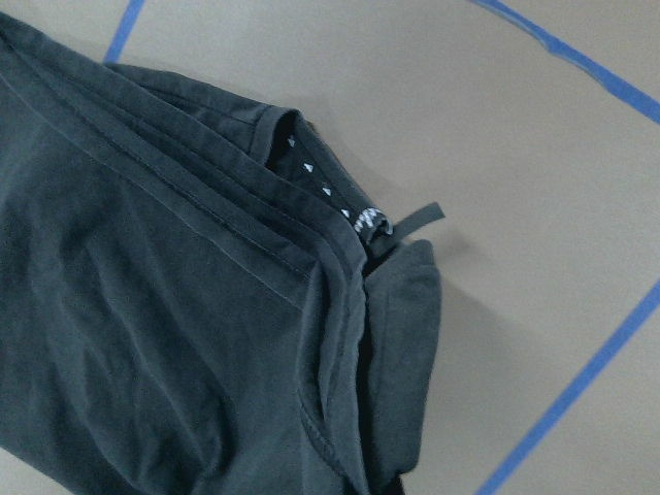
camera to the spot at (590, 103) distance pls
28.9 centimeters

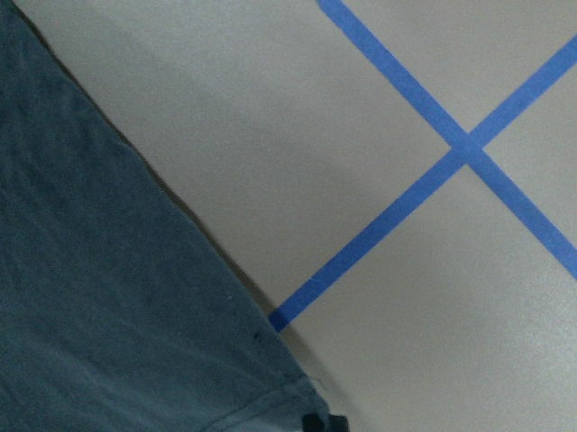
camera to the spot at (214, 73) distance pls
21.5 centimeters

